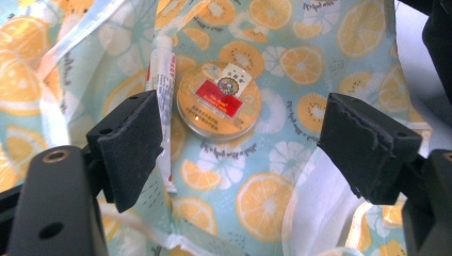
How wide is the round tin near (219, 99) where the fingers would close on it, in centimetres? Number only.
7.0

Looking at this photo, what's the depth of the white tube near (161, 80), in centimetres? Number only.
18.9

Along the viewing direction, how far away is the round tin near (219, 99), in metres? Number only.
0.190

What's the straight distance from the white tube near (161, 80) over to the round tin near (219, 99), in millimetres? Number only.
49

